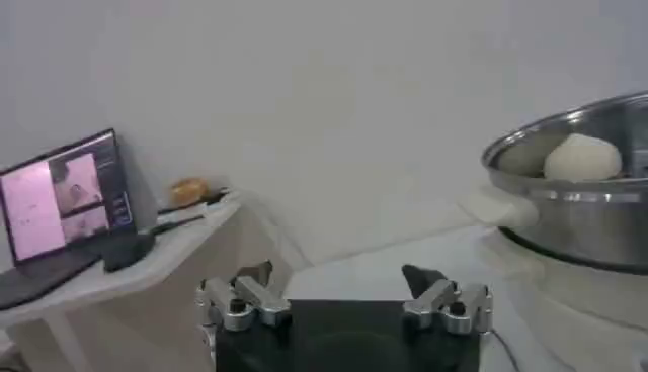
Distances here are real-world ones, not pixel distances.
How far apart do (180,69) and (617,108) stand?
2.467ft

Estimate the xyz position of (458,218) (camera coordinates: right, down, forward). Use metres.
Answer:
(0.282, 0.060, 0.706)

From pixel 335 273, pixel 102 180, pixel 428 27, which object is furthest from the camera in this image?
pixel 102 180

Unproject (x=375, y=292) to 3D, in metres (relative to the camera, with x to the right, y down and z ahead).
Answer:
(0.089, 0.181, 0.590)

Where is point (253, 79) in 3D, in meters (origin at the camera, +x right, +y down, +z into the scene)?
(-0.148, -0.231, 0.693)

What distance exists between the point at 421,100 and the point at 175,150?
0.545 meters

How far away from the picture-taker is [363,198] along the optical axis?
0.723m

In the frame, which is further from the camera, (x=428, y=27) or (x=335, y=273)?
(x=335, y=273)

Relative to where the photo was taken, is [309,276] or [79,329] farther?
[79,329]

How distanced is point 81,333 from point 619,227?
1174 millimetres

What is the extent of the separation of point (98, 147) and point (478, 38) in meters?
0.836

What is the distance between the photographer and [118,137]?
2.525 feet

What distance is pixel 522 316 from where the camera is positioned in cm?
41.6

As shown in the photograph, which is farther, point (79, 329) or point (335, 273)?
point (79, 329)

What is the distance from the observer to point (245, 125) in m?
0.720

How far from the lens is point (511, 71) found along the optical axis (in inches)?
24.40

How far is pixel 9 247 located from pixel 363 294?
944 mm

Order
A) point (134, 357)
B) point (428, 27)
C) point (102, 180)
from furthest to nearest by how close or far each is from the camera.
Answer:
point (134, 357), point (102, 180), point (428, 27)

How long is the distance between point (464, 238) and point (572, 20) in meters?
0.427

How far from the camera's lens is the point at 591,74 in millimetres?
596

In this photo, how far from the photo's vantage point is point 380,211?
0.725 m

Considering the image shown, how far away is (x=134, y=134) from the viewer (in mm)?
762

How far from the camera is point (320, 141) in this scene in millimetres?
705
